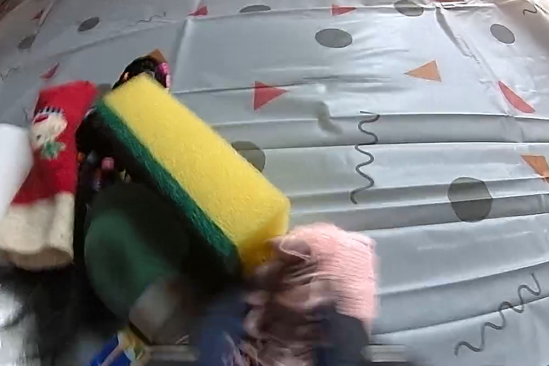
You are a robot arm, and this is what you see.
the sponge at (223,197) width (real):
3 cm
